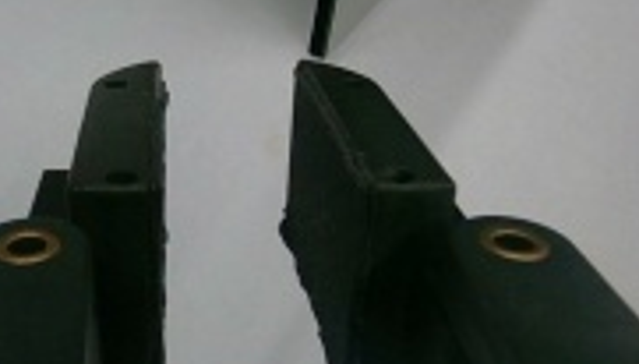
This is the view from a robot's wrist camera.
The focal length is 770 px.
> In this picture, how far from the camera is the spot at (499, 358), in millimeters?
around 66 mm
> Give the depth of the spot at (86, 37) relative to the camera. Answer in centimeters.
around 19.5 cm
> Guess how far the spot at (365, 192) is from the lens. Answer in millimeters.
around 81 mm
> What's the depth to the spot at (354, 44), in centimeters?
around 22.6 cm
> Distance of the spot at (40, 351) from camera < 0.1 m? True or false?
true
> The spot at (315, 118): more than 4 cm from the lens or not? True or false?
true
